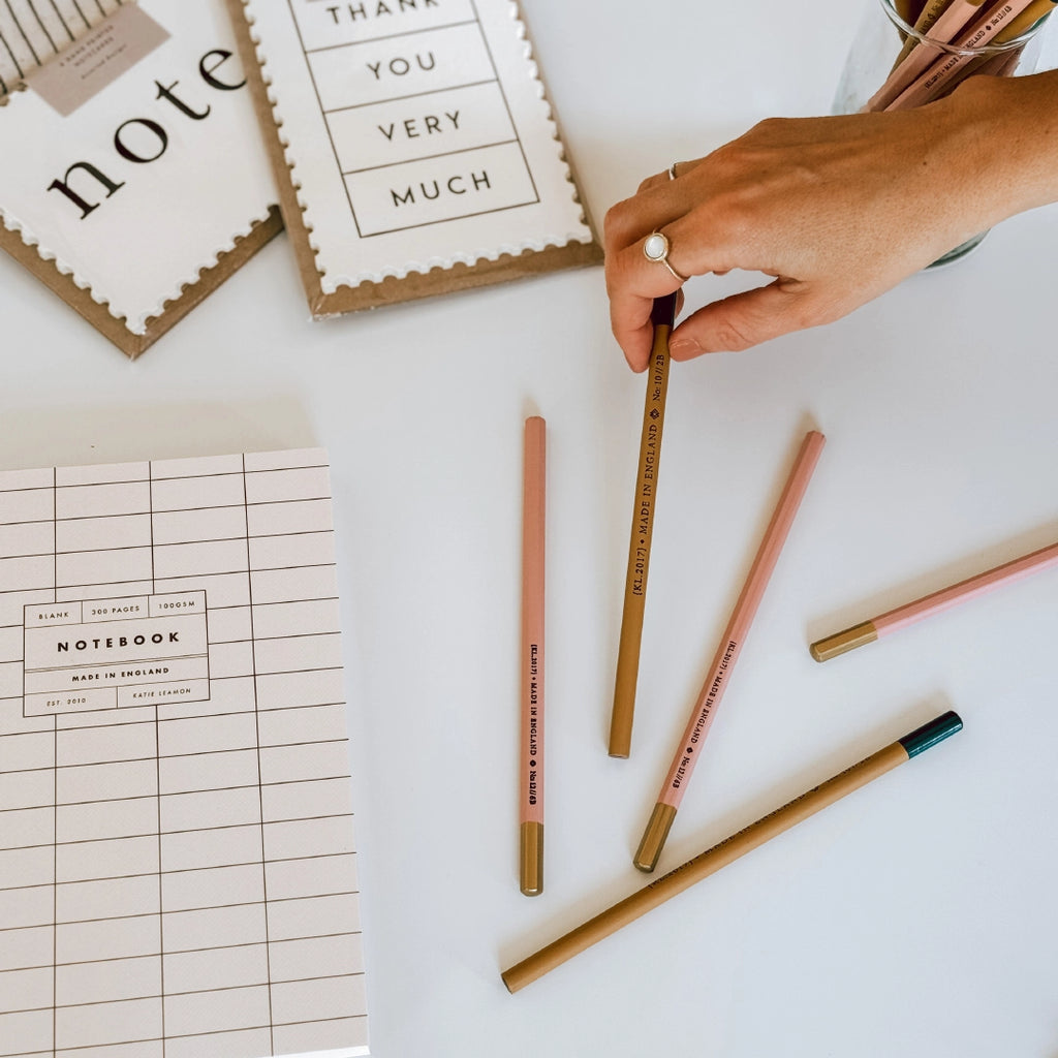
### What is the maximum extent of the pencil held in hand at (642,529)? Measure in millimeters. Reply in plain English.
That's around 168 mm.

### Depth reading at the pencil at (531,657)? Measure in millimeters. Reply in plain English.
Looks like 618 mm.

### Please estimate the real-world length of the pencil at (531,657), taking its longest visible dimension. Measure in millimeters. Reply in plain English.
Approximately 170 mm.

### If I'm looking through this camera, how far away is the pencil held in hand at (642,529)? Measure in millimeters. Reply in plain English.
Roughly 633 mm.

